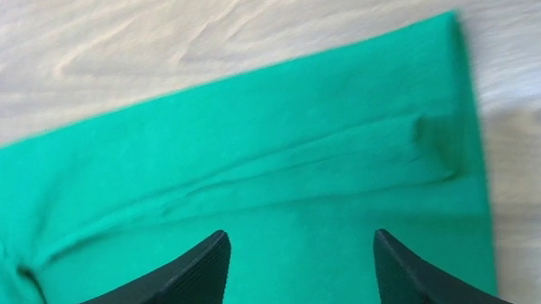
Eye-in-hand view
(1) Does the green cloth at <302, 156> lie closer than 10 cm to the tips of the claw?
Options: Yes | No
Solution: Yes
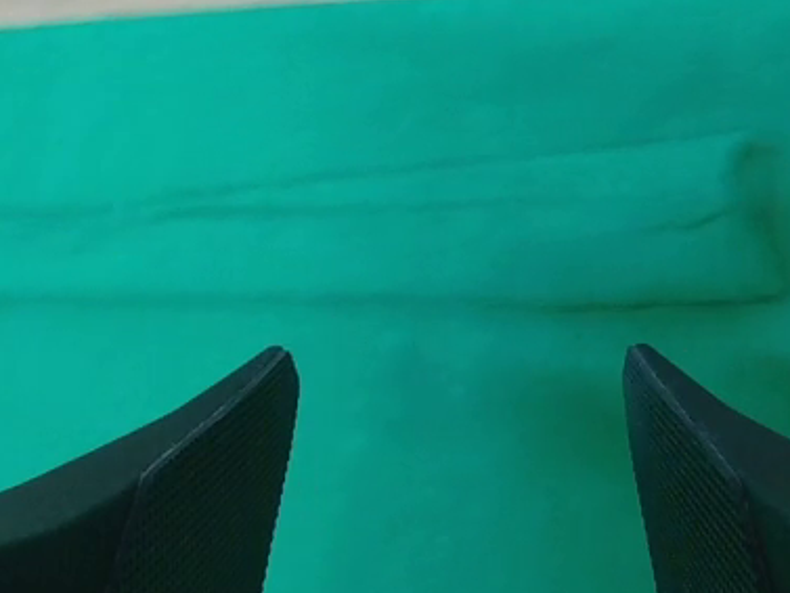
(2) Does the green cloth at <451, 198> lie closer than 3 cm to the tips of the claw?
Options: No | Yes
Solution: No
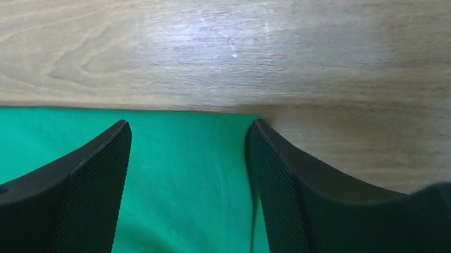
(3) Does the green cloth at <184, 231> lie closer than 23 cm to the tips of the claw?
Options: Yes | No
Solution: Yes
